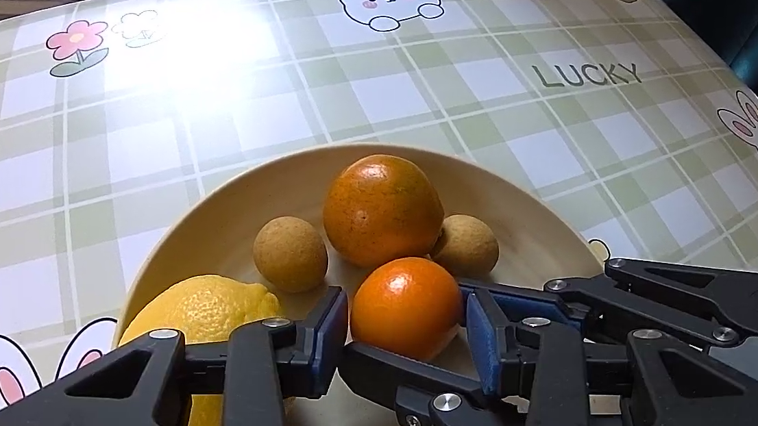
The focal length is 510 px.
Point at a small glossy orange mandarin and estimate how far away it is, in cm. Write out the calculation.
Location: (406, 308)
Edge pixels: (359, 288), (459, 322)
Apparent span = √((459 − 359)² + (322 − 288)²) = 106 px
Physical span ≈ 3.2 cm
Depth = focal length × physical span / apparent span = 510 × 3.2 / 106 = 15.4 cm
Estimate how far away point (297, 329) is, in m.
0.11
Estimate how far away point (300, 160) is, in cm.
20.2
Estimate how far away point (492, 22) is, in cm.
33.2
